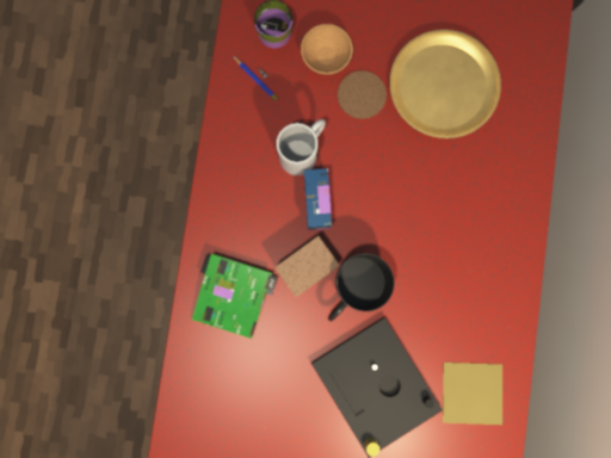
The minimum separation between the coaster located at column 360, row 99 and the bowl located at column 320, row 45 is 2.2 centimetres.
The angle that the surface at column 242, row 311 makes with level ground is 11 degrees.
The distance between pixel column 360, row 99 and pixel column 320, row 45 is 12.8 centimetres.
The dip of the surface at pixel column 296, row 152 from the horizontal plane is 0 degrees.
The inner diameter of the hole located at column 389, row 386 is 3.9 centimetres.
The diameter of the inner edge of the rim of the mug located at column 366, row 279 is 9.4 centimetres.
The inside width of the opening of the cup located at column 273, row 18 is 6.6 centimetres.
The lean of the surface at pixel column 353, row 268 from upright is 90 degrees.
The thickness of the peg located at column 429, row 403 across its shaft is 1.5 centimetres.
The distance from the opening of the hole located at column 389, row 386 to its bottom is 1.8 centimetres.
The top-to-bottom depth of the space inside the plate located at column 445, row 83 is 1.5 centimetres.
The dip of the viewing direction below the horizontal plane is 85 degrees.
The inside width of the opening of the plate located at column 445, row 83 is 19.7 centimetres.
